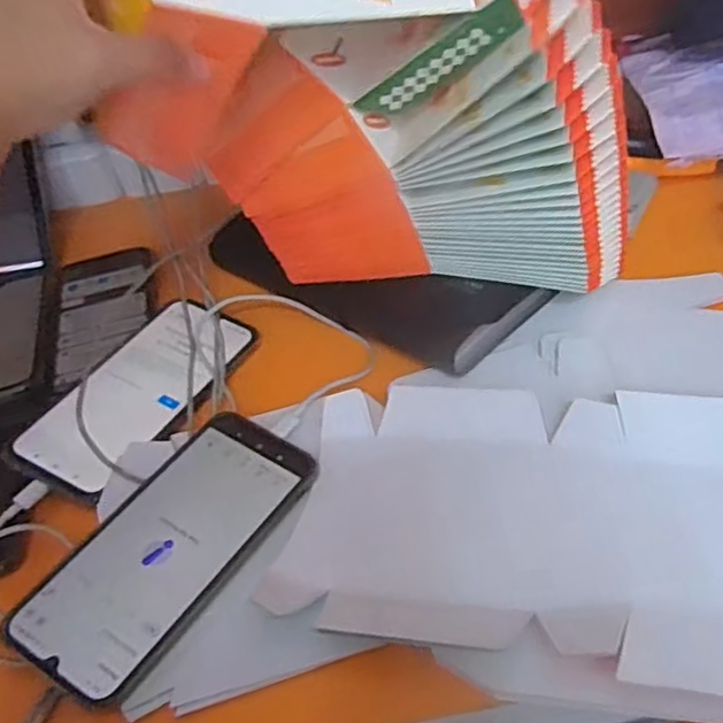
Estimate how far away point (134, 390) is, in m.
0.457
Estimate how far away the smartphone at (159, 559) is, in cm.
38.0
